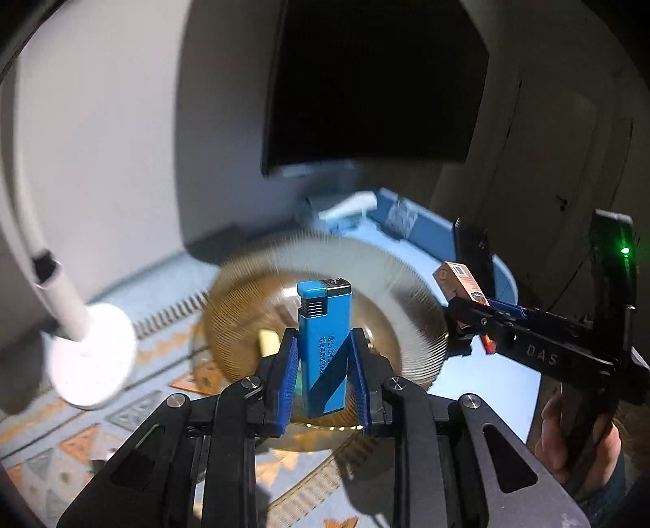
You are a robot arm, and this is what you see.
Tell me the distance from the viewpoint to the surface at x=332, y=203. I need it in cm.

47.3 centimetres

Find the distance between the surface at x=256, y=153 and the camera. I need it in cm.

35.9 centimetres

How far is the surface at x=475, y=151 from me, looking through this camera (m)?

1.228 metres

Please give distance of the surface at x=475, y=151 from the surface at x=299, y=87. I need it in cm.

150.9 centimetres

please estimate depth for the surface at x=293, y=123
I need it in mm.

261 millimetres

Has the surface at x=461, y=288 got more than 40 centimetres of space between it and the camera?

no

